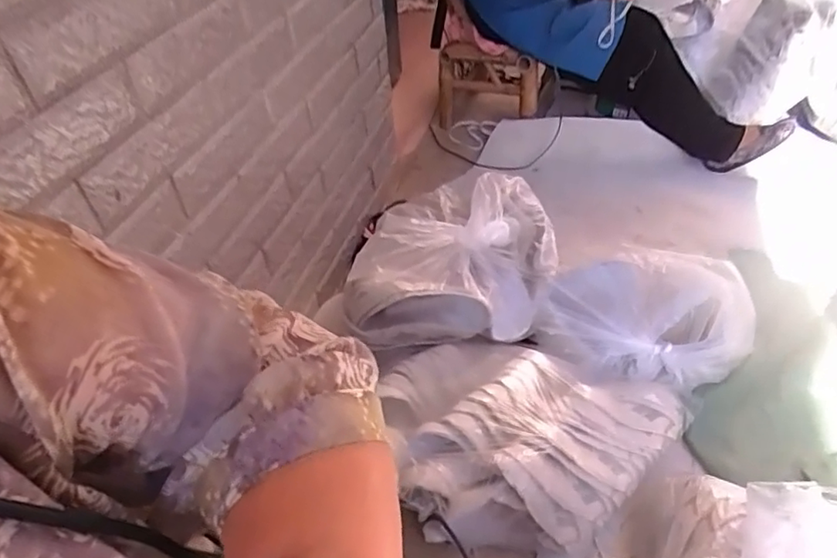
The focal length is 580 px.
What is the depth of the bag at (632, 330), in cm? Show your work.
Edges: (552, 281), (753, 341)
True span ≈ 34.4 cm
Span in pixels = √((753 − 552)² + (341 − 281)²) = 210 px
Depth = focal length × true span / span in pixels = 580 × 34.4 / 210 = 95.0 cm
